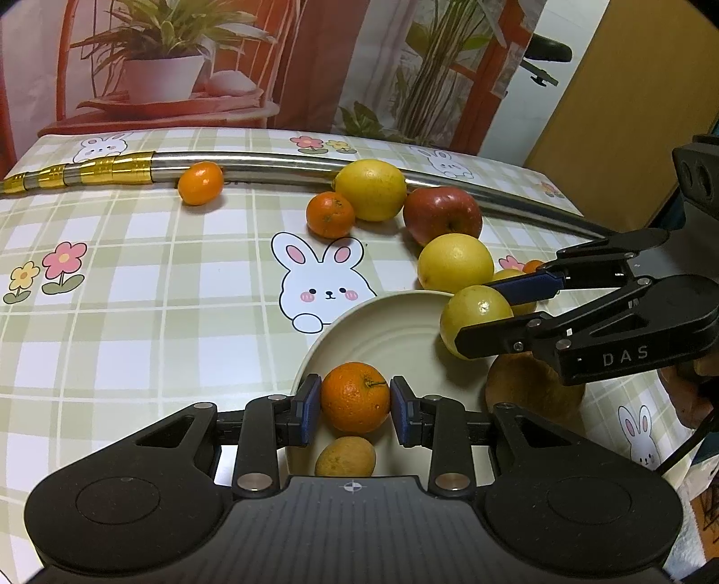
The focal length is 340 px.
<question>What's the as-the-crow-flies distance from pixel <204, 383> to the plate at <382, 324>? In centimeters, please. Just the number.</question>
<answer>11.1</answer>
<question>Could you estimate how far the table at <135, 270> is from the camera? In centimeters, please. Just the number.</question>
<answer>19.5</answer>
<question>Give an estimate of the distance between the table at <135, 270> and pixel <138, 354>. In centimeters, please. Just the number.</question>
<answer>6.7</answer>
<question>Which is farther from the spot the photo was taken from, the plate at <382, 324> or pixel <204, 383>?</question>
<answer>plate at <382, 324></answer>
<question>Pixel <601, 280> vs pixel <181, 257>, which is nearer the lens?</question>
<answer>pixel <601, 280></answer>
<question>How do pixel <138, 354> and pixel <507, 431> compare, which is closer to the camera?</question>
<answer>pixel <507, 431></answer>
